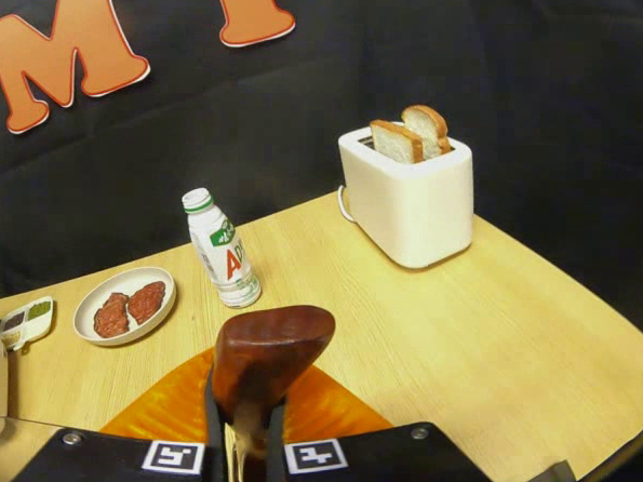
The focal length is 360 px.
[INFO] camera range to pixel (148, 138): 61 centimeters.
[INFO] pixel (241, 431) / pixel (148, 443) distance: 4 centimeters.
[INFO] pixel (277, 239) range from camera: 63 centimeters.
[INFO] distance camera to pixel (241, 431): 11 centimeters.
